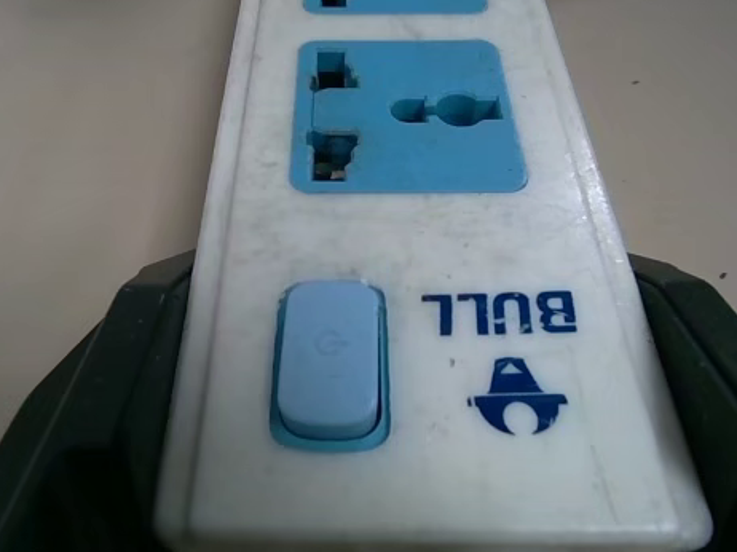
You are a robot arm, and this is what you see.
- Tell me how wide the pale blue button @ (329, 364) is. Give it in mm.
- Close to 11mm.
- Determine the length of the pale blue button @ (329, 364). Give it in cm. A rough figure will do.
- 2cm.
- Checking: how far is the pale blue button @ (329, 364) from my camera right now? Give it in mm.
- That's 67mm.
